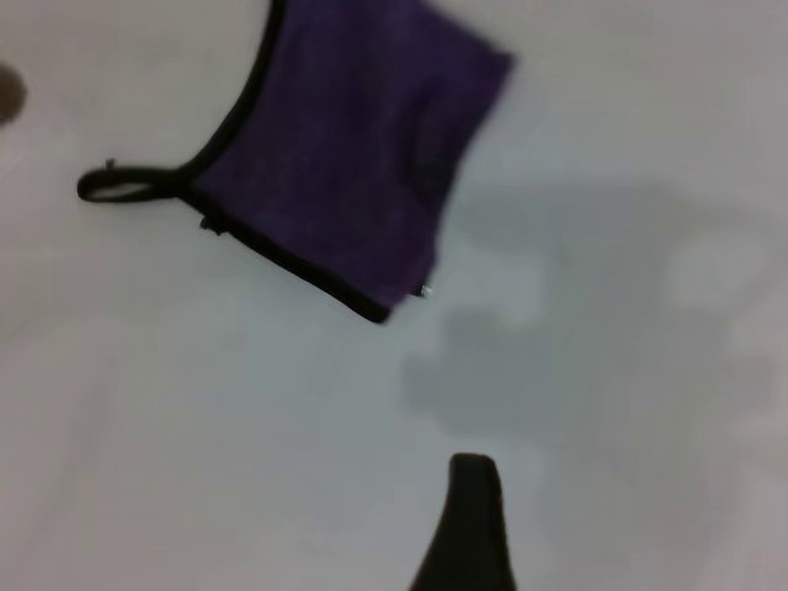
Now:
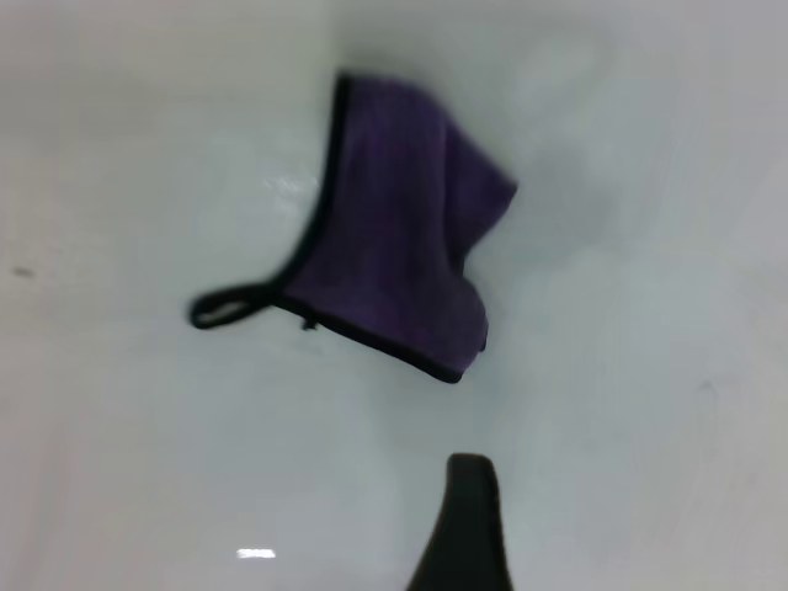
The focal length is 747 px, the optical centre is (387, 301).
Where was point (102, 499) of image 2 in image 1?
[149, 439]
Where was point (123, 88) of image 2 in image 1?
out of view
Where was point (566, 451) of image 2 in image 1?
[723, 450]
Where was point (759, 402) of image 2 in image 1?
out of view
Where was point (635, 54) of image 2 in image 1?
out of view
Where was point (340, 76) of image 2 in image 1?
out of view
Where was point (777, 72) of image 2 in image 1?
out of view
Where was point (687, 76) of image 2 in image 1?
out of view
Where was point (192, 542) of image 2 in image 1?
[244, 508]
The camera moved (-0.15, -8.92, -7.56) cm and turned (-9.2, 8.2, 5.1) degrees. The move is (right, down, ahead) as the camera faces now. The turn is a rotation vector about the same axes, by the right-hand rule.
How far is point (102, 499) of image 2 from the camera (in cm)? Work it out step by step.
In image 1: (149, 439)
Lens distortion: small
Without the rotation = (149, 439) rotated by (9.2, -8.2, -5.1) degrees = (39, 348)
Shift in y = 348 - 499 = -151 px
Pixels from centre = 348 - 301 = 47 px
Depth = (focal length · move down - pixels from centre · move ahead) / shift = (747 · (-8.92) - 47 · (-7.56)) / (-151) = (-6663.24 - (-355.32)) / (-151) = -6307.92 / (-151) = 41.8 cm
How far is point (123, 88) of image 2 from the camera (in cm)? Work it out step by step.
In image 1: out of view, so can't triangulate
Estimated depth ≈ 36.7 cm
